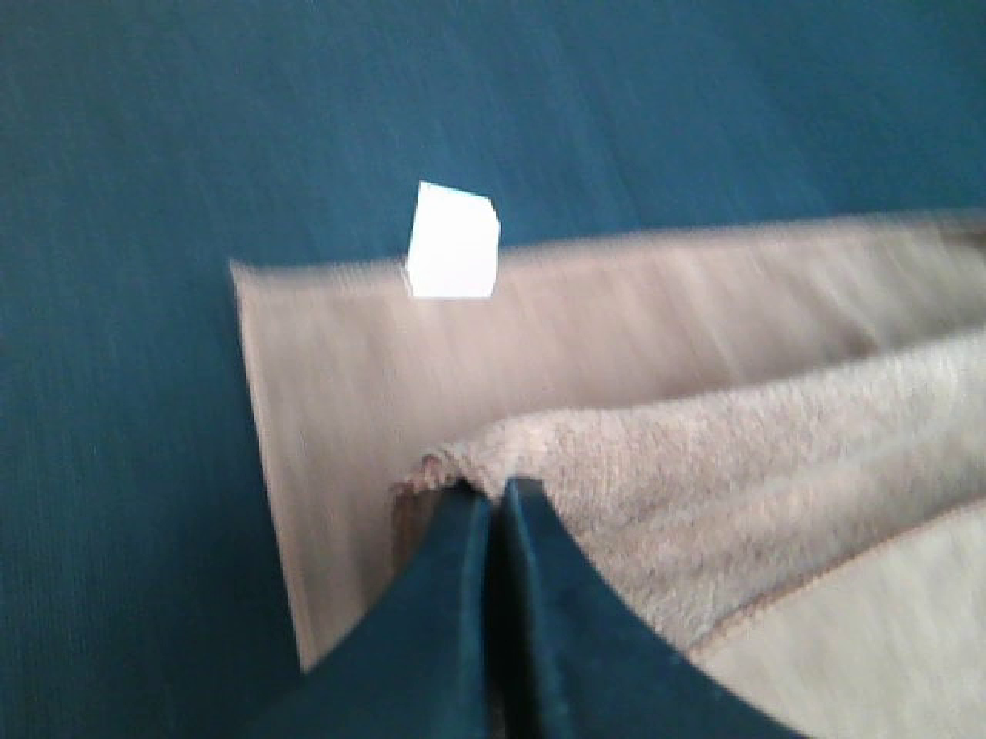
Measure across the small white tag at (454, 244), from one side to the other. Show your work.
Physical span ≈ 3.1 cm
Edges: (410, 238), (497, 250)
Span in the image = √((497 - 410)² + (250 - 238)²) = 88 px
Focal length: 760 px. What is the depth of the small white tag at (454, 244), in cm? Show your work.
Depth = focal length × physical span / span in the image = 760 × 3.1 / 88 = 26.8 cm
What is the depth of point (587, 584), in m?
0.09
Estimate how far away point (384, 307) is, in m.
0.24
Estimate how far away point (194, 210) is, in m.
0.24
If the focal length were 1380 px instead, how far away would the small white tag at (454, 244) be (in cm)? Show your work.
Depth = focal length × physical span / span in the image = 1380 × 3.1 / 88 = 48.6 cm
